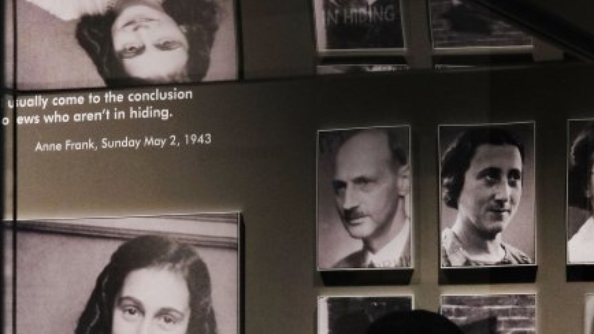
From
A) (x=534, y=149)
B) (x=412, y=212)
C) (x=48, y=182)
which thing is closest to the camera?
(x=48, y=182)

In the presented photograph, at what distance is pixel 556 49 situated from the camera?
2408 millimetres

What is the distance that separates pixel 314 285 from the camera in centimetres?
161

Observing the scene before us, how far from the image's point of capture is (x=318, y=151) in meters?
1.63

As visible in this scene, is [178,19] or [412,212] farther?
[412,212]

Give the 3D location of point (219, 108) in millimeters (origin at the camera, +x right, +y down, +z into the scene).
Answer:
(-85, -64, 1482)

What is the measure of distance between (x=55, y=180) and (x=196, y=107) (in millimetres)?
192

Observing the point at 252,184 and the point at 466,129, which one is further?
the point at 466,129

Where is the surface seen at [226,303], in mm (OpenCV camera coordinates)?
(-78, 151, 1481)

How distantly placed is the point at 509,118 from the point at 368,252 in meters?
0.53

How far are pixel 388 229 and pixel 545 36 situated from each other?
2.38ft

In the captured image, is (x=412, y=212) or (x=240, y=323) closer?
(x=240, y=323)

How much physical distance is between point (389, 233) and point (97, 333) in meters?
0.55

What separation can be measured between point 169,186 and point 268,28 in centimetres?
25

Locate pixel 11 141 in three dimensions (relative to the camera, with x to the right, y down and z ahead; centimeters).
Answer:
(-27, -2, 128)

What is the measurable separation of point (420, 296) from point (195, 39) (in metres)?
0.54

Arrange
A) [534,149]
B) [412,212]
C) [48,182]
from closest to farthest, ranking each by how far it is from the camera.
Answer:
[48,182] → [412,212] → [534,149]

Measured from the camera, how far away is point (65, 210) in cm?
135

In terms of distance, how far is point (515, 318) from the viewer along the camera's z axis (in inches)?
81.7

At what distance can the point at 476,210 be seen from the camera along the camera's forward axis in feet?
6.66

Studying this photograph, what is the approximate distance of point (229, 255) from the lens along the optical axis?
1490 millimetres

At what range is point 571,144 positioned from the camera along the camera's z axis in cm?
243

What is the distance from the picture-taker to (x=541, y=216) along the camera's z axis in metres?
2.28
